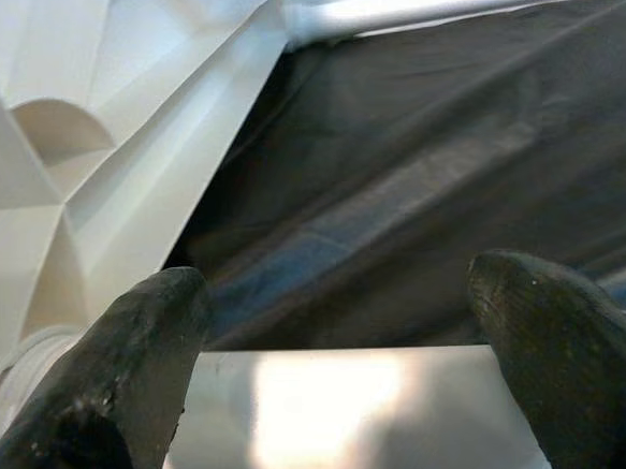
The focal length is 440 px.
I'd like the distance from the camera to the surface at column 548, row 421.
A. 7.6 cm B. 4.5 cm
A.
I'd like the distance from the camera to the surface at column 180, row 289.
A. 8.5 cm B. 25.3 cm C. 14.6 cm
A.
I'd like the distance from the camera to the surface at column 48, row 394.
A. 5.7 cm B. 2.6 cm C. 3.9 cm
A.
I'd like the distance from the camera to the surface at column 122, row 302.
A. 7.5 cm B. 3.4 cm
A.
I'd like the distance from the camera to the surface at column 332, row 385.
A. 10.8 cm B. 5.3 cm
A.
